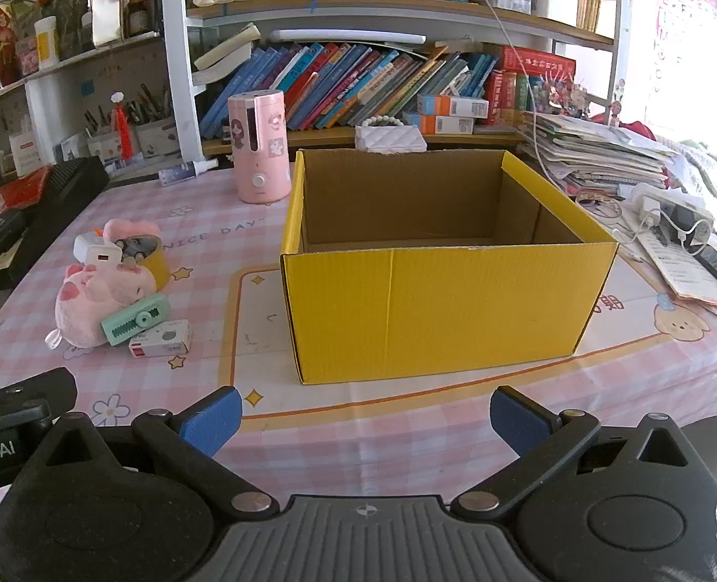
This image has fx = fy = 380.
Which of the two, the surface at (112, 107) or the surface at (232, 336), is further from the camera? The surface at (112, 107)
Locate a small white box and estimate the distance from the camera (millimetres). (160, 340), 306 mm
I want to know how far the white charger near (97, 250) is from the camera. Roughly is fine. 324 mm
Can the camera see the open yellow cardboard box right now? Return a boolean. True
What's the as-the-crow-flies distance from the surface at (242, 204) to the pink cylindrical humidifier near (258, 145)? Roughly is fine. 100 mm
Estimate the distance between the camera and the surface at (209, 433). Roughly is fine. 103 mm
